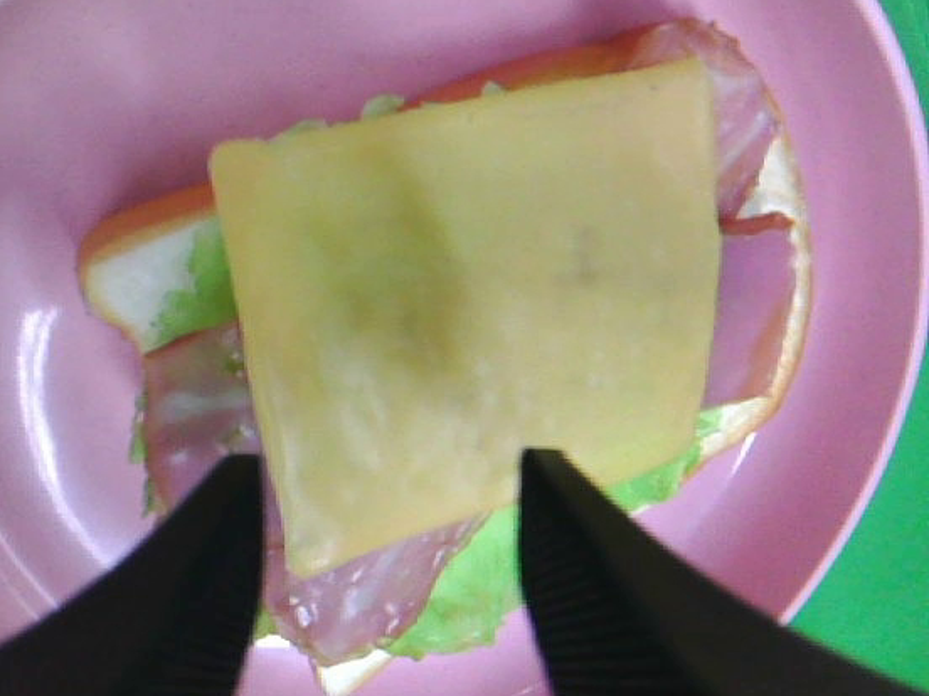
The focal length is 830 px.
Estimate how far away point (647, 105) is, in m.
0.140
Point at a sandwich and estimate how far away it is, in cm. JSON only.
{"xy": [546, 249], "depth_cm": 14.3}
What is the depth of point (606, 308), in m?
0.149
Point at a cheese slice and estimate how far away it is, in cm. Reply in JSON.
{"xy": [475, 279], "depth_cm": 14.1}
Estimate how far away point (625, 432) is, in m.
0.162
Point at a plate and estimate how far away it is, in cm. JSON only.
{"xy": [74, 93], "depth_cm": 13.5}
